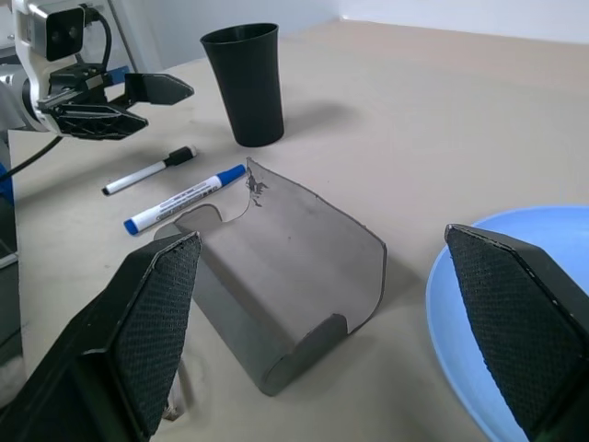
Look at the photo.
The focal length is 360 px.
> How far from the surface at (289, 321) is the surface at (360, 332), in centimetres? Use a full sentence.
Between the surface at (360, 332) and the surface at (289, 321), the distance is 4.2 centimetres.
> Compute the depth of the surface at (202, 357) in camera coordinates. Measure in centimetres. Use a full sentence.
The distance between the lens and the surface at (202, 357) is 21.0 centimetres.
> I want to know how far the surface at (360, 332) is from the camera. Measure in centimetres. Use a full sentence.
Relative to the camera, the surface at (360, 332) sits at a depth of 20.5 centimetres.
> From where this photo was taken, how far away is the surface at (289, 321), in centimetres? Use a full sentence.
The z-distance from the camera to the surface at (289, 321) is 21.9 centimetres.
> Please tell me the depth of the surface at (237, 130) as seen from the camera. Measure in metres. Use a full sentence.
Seen from the camera, the surface at (237, 130) lies at a depth of 0.418 metres.
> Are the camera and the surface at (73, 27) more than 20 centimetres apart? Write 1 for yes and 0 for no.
1
